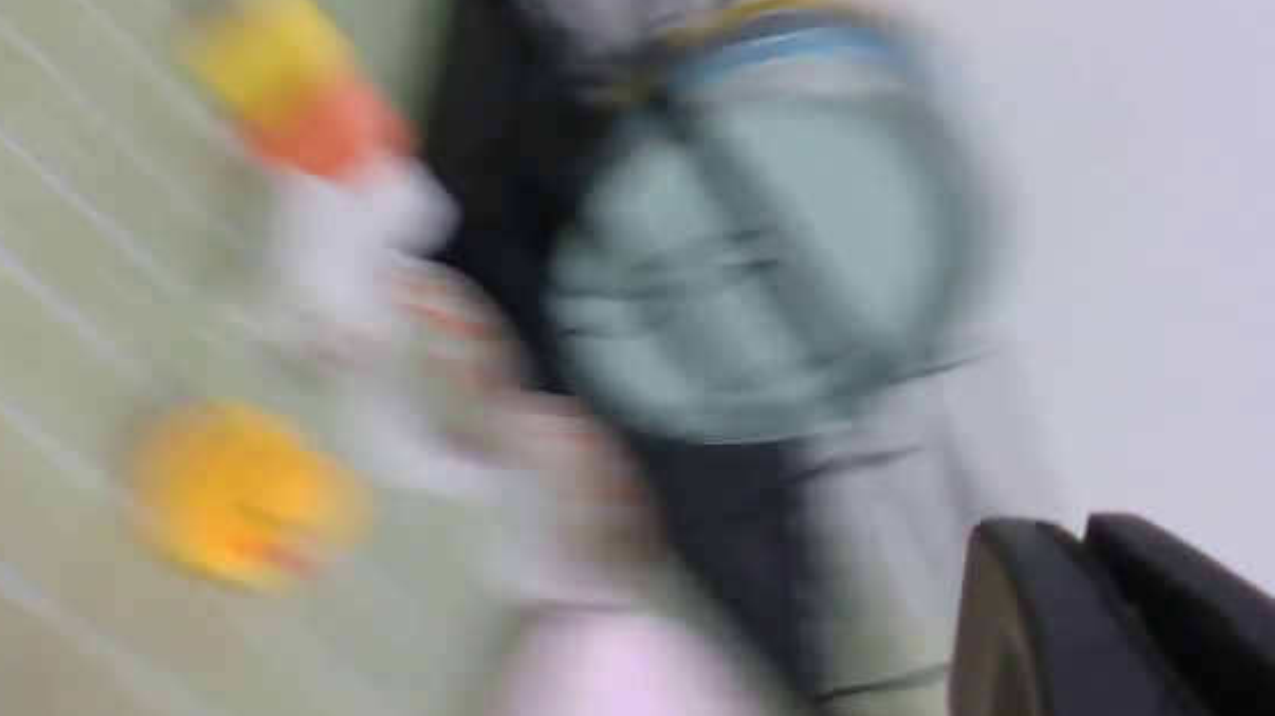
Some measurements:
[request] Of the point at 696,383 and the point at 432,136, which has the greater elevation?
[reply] The point at 696,383.
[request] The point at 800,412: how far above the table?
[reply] About 0.073 metres.
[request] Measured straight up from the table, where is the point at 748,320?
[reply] About 0.079 metres.
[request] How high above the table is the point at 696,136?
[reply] About 0.107 metres.
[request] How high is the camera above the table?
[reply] About 0.243 metres.
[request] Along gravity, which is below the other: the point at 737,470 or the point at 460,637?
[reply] The point at 460,637.
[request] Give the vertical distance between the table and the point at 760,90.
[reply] About 0.138 metres.
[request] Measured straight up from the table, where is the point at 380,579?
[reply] About 0.000 metres.
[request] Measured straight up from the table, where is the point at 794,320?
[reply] About 0.095 metres.
